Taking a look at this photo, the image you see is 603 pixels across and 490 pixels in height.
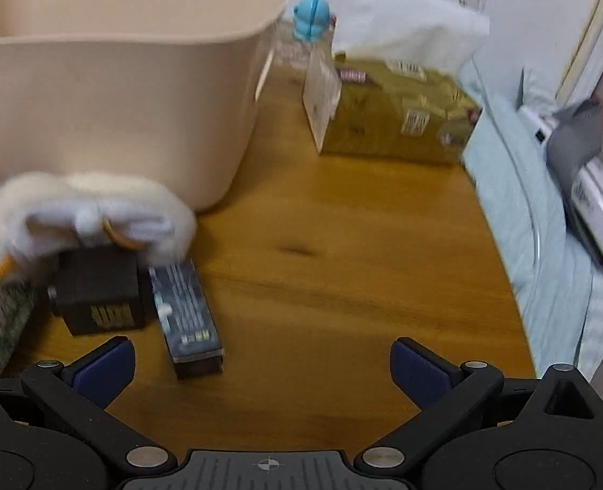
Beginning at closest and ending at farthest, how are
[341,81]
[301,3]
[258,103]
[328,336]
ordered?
[328,336]
[341,81]
[258,103]
[301,3]

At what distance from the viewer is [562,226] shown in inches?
15.02

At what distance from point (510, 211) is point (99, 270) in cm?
34.4

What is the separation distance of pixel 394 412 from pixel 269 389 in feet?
0.210

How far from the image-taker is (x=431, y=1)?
25.6 centimetres

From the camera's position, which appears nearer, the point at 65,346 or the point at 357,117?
the point at 65,346

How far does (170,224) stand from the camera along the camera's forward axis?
0.175 meters

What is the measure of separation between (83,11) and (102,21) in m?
0.024

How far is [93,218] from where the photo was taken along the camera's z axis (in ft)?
0.490

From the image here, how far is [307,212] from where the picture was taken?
0.871ft

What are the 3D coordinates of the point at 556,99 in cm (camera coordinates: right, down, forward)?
(49.9, -27.8, 62.4)

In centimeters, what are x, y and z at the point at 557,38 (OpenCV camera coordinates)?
(47.4, -37.0, 54.5)

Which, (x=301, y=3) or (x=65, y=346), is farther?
(x=301, y=3)

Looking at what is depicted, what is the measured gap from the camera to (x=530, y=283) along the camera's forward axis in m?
0.341

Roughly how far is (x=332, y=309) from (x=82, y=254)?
0.134 m

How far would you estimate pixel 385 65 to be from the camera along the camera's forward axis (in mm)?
297

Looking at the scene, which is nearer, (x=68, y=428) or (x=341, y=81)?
(x=68, y=428)

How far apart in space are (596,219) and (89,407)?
1.659ft

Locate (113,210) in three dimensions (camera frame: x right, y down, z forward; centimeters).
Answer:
(-8.0, -1.5, 15.6)

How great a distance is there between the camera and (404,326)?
0.724 feet

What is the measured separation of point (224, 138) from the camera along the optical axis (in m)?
0.202

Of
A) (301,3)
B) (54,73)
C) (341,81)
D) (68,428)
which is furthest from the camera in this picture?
(301,3)

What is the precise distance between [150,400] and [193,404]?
20mm
